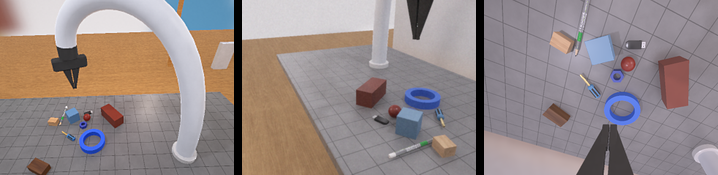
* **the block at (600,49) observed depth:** 26.6 centimeters
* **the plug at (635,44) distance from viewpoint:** 28.8 centimeters
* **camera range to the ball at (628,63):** 28.2 centimeters
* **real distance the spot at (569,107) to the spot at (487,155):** 42.7 centimeters
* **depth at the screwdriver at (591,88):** 34.6 centimeters
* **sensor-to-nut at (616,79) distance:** 33.2 centimeters
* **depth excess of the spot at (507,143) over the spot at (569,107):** 18.6 centimeters
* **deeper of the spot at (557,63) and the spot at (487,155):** the spot at (487,155)
